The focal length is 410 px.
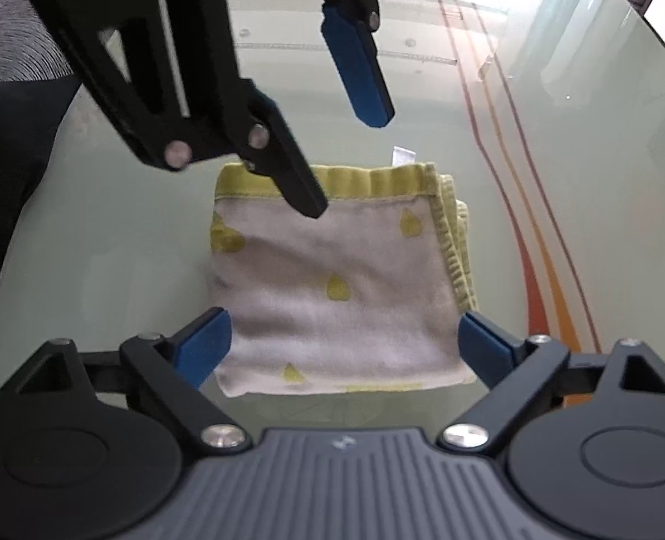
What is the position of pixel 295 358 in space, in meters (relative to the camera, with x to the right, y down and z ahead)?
(-0.013, 0.032, 0.146)

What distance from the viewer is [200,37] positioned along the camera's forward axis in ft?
0.297

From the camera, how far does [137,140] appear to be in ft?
0.306

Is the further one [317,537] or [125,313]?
[125,313]

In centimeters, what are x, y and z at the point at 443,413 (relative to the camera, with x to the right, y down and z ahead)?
(5.0, 6.6, 17.7)

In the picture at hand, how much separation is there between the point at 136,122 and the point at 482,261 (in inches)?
7.65

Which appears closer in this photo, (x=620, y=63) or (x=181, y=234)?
(x=181, y=234)

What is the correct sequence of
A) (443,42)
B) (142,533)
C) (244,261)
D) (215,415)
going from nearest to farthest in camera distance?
(142,533), (215,415), (244,261), (443,42)

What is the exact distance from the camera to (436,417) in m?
0.176

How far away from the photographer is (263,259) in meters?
0.155

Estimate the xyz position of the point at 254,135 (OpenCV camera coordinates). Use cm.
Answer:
(-2.3, -3.8, 11.4)

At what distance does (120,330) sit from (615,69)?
51.0 centimetres

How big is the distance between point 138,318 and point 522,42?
0.402 meters

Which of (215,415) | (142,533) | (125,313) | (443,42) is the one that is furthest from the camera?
(443,42)

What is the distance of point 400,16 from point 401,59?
0.071 m

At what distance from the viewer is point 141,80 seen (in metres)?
0.090

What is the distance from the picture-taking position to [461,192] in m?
0.245

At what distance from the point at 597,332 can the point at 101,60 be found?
27.2cm

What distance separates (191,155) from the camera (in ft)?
0.337

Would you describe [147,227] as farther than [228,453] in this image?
Yes

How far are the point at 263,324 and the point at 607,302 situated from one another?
21.5 cm

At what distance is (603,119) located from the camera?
0.297 metres

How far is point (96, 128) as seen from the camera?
246 millimetres
